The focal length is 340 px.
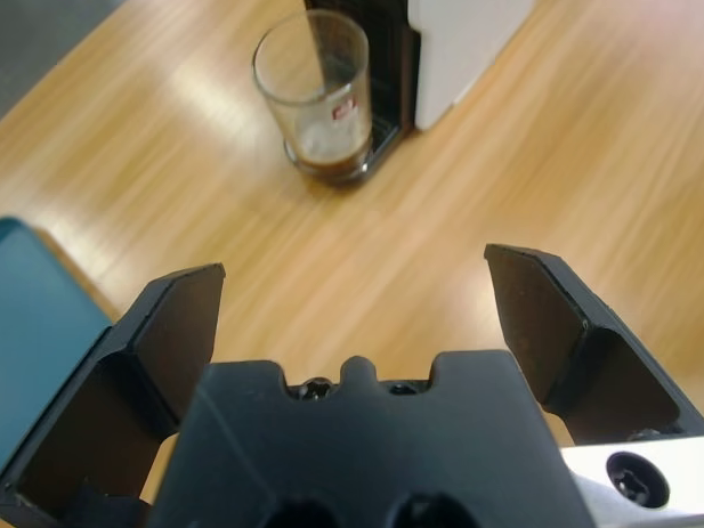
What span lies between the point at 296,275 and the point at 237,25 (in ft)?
0.969

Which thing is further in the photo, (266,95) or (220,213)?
(220,213)

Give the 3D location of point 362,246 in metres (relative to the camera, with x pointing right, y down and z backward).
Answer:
(0.008, -0.014, -0.282)

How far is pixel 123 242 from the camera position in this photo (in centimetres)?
31.4

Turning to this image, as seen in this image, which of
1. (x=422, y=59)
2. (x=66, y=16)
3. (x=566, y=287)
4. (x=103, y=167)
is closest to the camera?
(x=566, y=287)

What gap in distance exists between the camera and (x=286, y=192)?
1.014 ft

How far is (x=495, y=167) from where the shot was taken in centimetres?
29.1

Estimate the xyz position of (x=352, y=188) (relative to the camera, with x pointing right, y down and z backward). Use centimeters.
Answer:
(0.0, -6.6, -30.2)

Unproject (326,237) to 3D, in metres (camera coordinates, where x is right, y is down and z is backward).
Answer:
(-0.021, -0.022, -0.289)

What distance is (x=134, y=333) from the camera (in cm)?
7.5

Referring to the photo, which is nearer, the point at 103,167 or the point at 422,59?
the point at 422,59

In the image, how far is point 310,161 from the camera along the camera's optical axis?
26.9 centimetres

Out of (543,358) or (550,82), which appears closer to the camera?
(543,358)

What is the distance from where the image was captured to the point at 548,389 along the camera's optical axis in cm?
8.4

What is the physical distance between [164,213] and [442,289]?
257 mm

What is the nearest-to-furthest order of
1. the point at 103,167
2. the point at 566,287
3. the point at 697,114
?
1. the point at 566,287
2. the point at 697,114
3. the point at 103,167

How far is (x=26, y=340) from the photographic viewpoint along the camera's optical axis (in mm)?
293

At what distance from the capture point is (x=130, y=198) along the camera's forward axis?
1.077 ft

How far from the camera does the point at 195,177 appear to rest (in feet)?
1.072

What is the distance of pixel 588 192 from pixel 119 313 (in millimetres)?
403

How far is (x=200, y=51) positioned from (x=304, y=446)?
17.54 inches

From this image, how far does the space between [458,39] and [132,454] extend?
0.976ft

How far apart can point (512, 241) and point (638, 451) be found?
9.50 inches
